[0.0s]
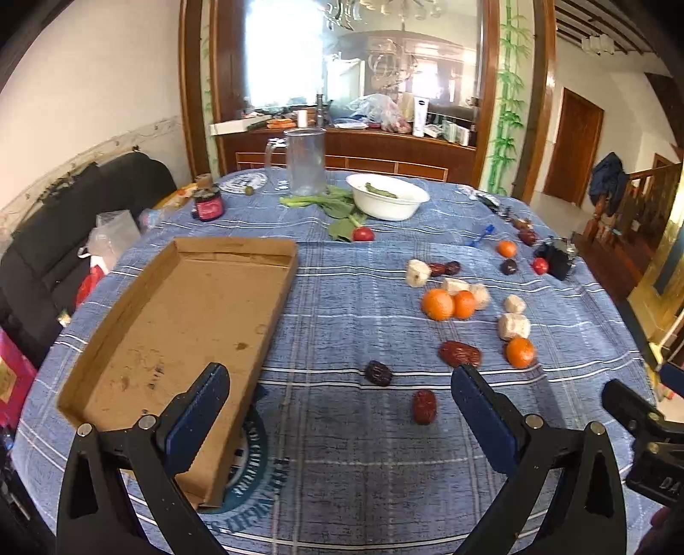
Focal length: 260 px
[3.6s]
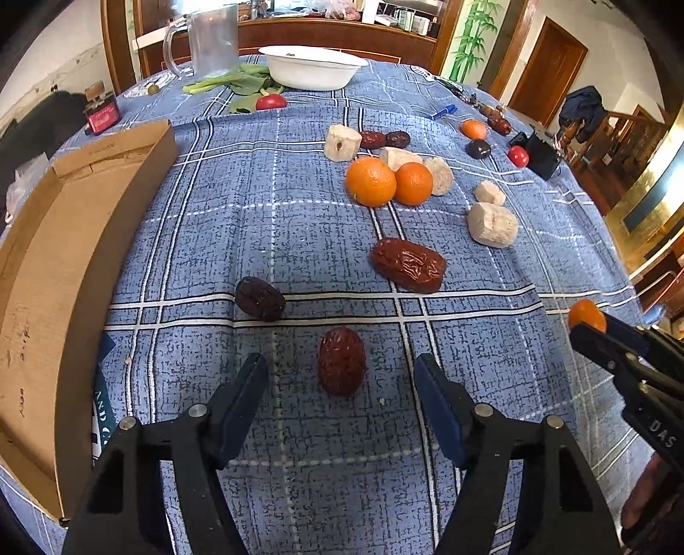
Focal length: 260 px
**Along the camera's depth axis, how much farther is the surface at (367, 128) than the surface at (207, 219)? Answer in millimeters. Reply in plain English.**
By about 80 millimetres.

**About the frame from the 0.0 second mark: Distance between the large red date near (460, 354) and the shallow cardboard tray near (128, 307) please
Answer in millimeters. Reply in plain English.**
Approximately 387 millimetres.

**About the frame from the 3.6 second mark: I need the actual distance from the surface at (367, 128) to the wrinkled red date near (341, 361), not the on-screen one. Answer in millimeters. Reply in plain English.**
The distance is about 240 millimetres.

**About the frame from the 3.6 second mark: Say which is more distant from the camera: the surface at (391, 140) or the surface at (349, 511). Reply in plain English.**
The surface at (391, 140) is further away.

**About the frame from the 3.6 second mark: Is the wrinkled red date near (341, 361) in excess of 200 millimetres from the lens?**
no

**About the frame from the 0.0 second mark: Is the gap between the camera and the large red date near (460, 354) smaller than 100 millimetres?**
no

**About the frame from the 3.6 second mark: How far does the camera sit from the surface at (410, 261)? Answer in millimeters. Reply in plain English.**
About 137 millimetres from the camera.

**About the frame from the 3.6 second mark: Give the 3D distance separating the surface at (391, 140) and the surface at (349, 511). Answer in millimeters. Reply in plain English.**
Estimated: 282 millimetres.

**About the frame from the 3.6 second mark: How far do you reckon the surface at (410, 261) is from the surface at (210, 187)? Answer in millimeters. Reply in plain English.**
roughly 158 millimetres

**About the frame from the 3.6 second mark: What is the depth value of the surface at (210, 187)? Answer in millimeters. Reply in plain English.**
I'd say 176 millimetres.

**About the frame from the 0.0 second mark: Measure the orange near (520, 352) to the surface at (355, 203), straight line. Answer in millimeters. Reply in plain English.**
Looks like 363 millimetres.

